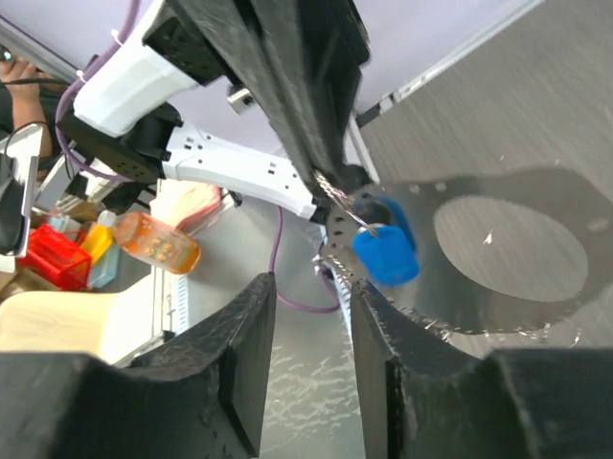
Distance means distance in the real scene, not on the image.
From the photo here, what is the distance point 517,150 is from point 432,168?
120mm

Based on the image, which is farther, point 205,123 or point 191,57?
point 205,123

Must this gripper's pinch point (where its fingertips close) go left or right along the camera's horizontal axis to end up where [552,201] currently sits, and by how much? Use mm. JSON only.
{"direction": "right", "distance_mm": 298}

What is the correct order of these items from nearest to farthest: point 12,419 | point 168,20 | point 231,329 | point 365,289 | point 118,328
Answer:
point 12,419
point 231,329
point 365,289
point 168,20
point 118,328

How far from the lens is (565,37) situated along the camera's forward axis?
22.72 inches

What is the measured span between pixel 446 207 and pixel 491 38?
30.6 cm

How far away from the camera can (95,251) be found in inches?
117.68

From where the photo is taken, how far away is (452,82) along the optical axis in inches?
26.38

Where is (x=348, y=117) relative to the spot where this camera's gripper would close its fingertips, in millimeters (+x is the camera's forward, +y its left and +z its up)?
(42, -18, 72)

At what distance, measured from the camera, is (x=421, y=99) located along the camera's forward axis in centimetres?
69.6

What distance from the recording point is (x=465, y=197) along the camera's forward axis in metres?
0.570

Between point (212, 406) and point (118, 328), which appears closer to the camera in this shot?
point (212, 406)

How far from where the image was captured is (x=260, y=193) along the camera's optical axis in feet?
1.748

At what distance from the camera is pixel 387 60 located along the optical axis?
763mm

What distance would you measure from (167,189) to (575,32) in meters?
0.916

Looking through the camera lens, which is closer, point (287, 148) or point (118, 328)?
point (287, 148)

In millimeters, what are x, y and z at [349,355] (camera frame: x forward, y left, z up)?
(574, -60, -176)

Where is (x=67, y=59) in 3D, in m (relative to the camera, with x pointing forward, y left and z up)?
(0.664, 0.377, 0.268)

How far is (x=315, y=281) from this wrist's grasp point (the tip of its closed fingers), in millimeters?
525

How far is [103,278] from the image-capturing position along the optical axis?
280.2cm

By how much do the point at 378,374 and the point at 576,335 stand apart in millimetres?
443

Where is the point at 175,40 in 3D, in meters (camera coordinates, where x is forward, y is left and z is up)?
(0.304, 0.095, 0.137)

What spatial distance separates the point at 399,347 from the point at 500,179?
534 millimetres

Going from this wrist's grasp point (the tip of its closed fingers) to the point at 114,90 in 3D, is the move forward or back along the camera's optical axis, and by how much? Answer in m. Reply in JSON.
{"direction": "forward", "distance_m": 0.242}

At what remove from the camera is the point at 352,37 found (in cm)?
19.5

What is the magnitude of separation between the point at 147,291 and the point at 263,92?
918mm

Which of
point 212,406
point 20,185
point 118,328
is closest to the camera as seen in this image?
point 212,406
